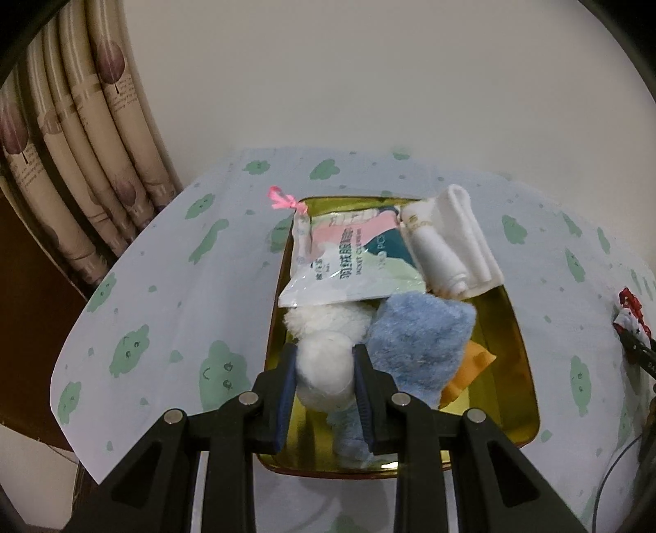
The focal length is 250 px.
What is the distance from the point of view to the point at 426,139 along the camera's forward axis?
337 mm

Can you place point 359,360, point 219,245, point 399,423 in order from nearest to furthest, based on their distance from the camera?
point 399,423
point 359,360
point 219,245

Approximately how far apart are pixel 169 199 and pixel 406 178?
588mm

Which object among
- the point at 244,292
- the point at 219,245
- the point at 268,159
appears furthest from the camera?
the point at 268,159

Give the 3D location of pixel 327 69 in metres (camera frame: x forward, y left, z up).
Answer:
(0.286, -0.006, 0.329)

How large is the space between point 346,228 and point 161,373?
18.9 cm

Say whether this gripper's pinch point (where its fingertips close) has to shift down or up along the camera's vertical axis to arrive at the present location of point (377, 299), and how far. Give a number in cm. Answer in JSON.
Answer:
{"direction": "up", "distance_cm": 2.4}

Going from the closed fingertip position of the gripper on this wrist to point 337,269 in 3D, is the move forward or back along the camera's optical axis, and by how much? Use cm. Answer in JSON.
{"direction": "forward", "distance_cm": 2.1}

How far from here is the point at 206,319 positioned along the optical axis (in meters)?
0.198

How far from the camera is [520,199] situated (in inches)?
11.36

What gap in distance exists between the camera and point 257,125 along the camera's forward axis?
401 millimetres

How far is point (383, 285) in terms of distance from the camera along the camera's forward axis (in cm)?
13.6

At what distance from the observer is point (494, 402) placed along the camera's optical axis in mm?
137

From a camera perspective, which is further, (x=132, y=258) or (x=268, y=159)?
(x=268, y=159)

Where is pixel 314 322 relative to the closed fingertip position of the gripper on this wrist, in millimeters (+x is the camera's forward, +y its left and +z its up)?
(14, 5, 11)

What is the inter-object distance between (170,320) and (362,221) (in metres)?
0.189

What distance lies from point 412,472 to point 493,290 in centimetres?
16.6

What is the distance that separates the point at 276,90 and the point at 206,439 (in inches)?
18.40

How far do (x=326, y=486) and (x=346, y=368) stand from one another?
91 mm

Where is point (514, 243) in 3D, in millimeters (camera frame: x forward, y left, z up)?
(236, -228, 46)

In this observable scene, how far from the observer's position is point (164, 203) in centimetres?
55.3

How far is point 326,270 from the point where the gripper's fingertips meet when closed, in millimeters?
48

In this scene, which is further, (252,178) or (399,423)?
(252,178)

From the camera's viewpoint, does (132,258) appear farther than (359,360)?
Yes

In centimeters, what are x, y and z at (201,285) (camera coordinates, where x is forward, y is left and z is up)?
(22.3, 11.8, -0.3)

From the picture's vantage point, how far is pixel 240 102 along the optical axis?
1.197 feet

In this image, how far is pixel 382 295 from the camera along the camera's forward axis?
0.134 meters
